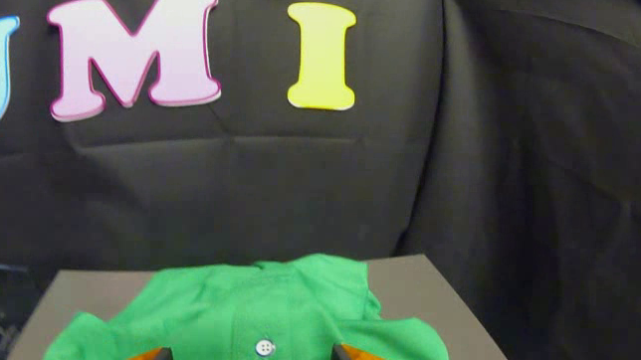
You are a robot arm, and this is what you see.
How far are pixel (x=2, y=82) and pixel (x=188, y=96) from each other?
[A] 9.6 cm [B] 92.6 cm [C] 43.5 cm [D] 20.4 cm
[C] 43.5 cm
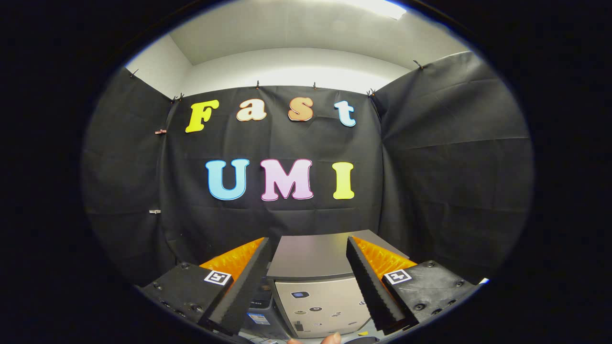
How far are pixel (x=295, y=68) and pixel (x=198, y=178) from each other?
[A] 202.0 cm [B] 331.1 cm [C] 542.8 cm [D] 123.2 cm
[D] 123.2 cm
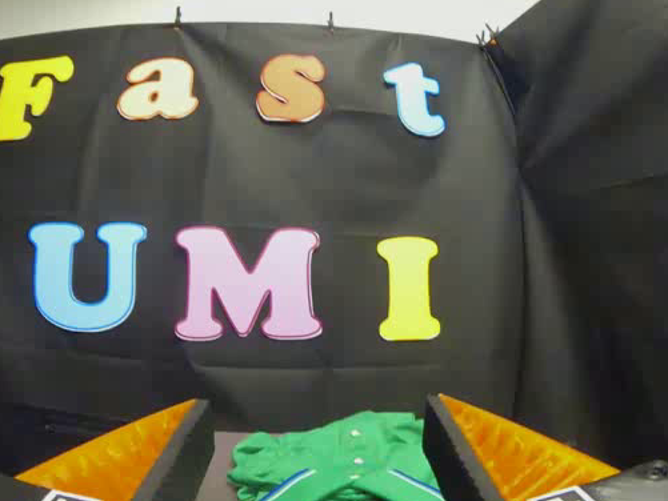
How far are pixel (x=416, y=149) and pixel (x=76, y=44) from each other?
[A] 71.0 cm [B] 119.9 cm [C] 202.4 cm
[B] 119.9 cm
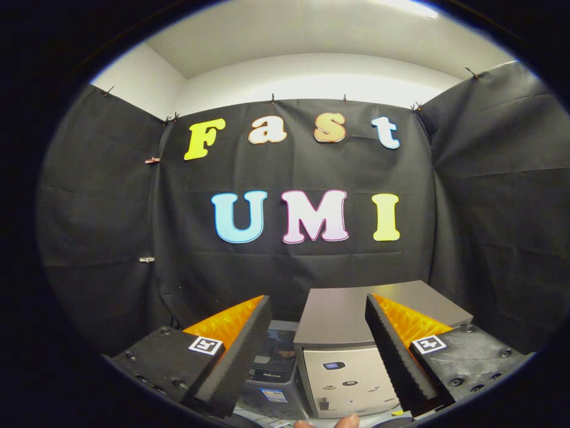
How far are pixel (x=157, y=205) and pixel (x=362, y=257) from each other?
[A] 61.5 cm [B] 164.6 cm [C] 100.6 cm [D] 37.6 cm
[C] 100.6 cm
